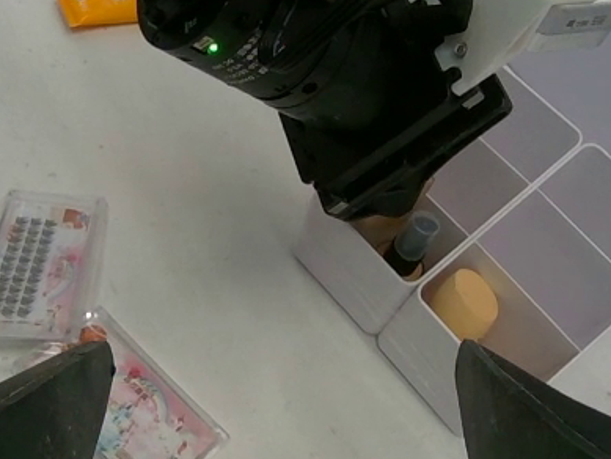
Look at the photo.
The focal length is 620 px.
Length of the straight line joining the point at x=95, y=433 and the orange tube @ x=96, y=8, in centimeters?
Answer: 48.6
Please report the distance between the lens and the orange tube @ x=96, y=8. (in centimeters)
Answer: 54.4
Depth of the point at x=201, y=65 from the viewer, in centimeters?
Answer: 22.6
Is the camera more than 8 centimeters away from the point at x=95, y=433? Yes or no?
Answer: Yes.
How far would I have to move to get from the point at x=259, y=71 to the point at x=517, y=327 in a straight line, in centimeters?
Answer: 24.7
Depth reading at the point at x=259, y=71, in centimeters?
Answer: 23.0
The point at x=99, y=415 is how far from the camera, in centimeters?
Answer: 14.0
